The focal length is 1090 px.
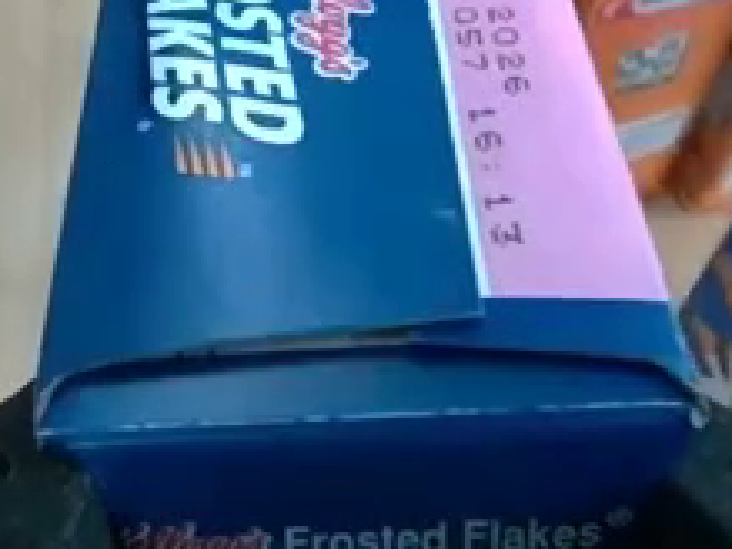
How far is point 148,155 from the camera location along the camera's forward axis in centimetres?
8.1

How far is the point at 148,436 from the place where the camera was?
69 mm

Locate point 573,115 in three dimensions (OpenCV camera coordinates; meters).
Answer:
(0.016, -0.012, 0.085)

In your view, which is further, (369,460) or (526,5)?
(526,5)

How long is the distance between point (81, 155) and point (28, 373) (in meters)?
0.327

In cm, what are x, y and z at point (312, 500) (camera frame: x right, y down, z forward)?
(-0.4, 1.5, 7.5)

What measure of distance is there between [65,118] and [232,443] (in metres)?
0.429

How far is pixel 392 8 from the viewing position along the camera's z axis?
91 millimetres

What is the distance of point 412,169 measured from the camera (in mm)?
80

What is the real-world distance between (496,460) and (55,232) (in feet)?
1.262

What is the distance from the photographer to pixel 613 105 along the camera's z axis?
0.785 ft

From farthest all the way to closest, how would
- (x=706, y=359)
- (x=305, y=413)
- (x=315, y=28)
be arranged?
(x=706, y=359)
(x=315, y=28)
(x=305, y=413)

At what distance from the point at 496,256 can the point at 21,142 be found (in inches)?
16.50

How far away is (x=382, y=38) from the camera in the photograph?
0.089m

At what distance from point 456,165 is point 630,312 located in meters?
0.016

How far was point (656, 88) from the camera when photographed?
0.240 metres

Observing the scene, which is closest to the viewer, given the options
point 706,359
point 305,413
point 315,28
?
point 305,413

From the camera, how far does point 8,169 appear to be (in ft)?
1.471

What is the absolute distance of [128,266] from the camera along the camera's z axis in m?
0.075

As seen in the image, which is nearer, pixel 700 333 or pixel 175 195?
pixel 175 195

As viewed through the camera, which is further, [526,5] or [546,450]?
[526,5]

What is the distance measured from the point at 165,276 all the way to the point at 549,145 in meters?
0.030

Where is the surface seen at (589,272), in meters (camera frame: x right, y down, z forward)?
(0.015, 0.000, 0.076)
